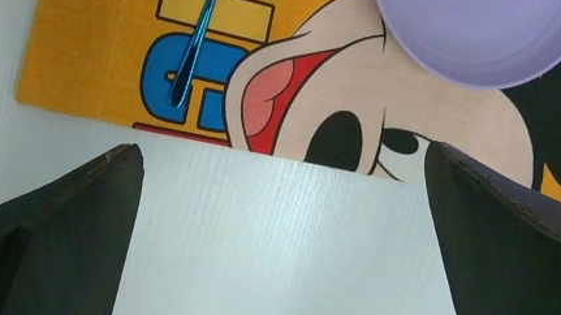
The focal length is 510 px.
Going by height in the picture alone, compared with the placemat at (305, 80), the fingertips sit lower.
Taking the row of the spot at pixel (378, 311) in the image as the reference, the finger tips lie above it.
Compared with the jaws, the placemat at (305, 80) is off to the right.
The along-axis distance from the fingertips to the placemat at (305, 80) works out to 0.149 meters.
